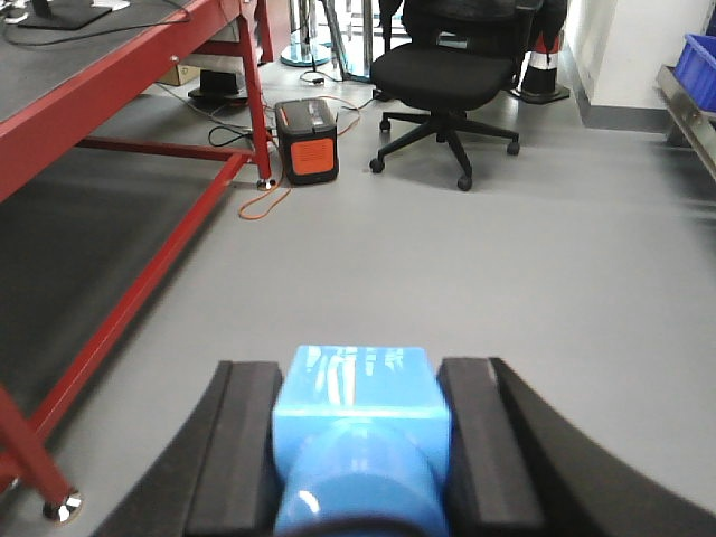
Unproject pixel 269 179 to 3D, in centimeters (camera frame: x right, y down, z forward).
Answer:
(-35.2, -28.1, 220.9)

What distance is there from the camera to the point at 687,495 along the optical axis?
4.033 ft

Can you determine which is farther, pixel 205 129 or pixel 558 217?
pixel 205 129

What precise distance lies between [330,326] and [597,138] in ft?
5.31

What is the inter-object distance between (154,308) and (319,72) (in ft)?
6.27

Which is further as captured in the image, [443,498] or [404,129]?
[404,129]

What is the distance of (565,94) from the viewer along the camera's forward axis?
111.48 inches

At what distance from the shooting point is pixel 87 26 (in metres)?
1.39

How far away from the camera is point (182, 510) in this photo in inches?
2.88

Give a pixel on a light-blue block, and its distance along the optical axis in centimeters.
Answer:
(356, 420), 9.3 centimeters

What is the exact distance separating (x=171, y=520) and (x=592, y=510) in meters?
0.05

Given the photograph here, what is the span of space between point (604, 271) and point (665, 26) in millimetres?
1158

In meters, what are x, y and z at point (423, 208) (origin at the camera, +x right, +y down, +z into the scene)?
(0.249, -0.157, 2.091)

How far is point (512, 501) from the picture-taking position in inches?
3.10

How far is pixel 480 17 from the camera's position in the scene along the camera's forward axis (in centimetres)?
215.3

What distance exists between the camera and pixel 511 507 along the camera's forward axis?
0.08 metres

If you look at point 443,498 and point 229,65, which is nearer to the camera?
point 443,498

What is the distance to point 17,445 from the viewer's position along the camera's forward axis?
1.02 m
